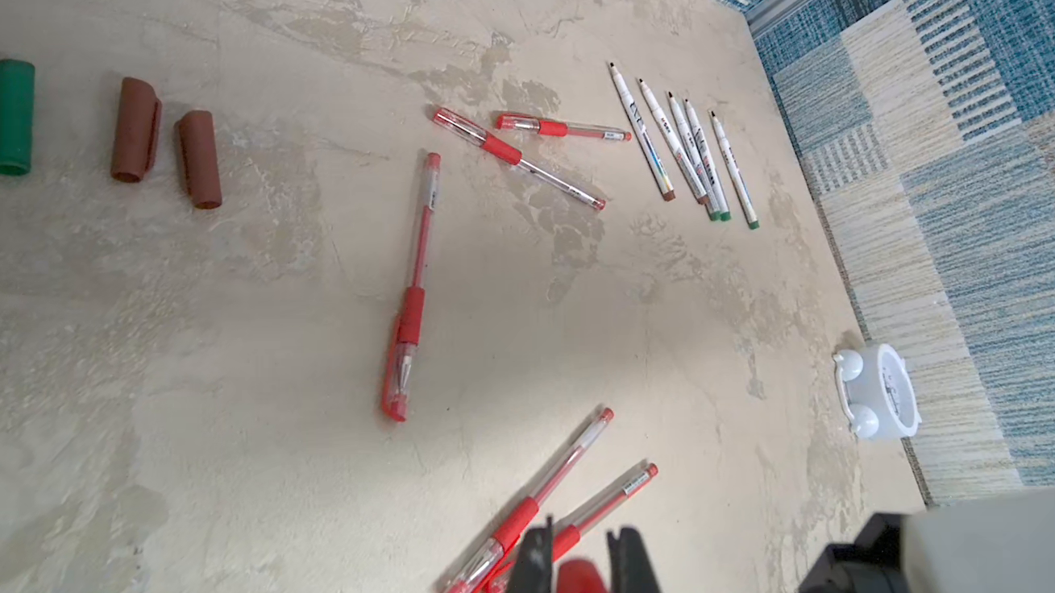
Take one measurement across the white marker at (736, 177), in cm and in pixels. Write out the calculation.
Actual size ≈ 13.6 cm
Edges: (712, 111), (755, 228)
Size in pixels = √((755 − 712)² + (228 − 111)²) = 125 px
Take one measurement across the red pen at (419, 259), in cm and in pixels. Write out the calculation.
Actual size ≈ 14.9 cm
Edges: (391, 417), (438, 153)
Size in pixels = √((438 − 391)² + (417 − 153)²) = 268 px
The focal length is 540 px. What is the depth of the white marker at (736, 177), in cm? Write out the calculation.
Distance = focal length × actual size / size in pixels = 540 × 13.6 / 125 = 58.8 cm
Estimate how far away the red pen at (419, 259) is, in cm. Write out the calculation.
Distance = focal length × actual size / size in pixels = 540 × 14.9 / 268 = 30.0 cm
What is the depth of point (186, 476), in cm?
21.2
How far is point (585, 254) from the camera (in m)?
0.406
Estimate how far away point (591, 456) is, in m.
0.349
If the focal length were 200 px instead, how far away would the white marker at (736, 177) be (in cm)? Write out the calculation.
Distance = focal length × actual size / size in pixels = 200 × 13.6 / 125 = 21.8 cm
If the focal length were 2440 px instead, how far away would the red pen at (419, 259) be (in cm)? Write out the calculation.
Distance = focal length × actual size / size in pixels = 2440 × 14.9 / 268 = 135.7 cm
